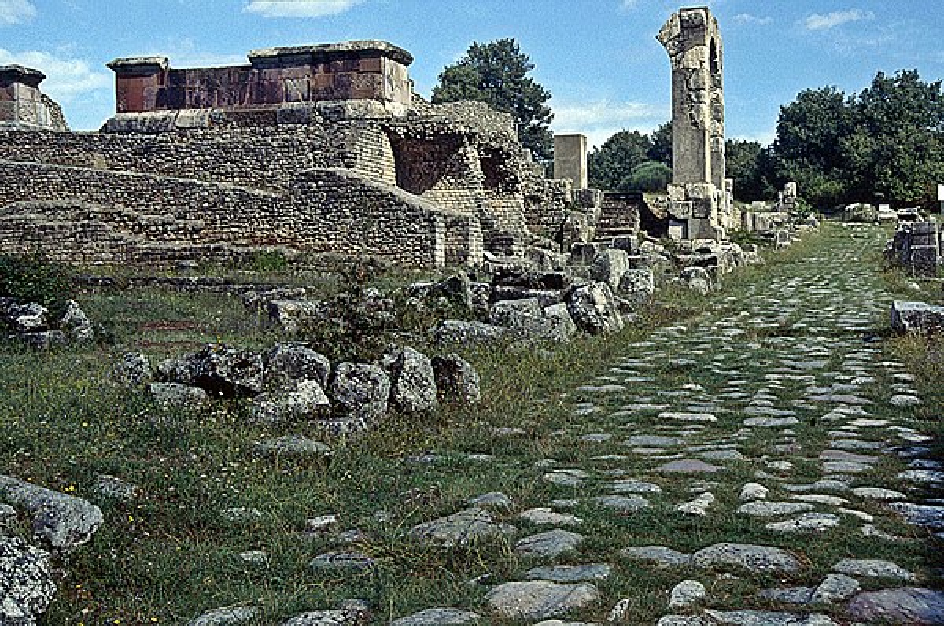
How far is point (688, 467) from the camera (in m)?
5.832
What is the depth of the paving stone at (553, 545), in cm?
450.4
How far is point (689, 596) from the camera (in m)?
3.775
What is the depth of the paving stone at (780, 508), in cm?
487.5
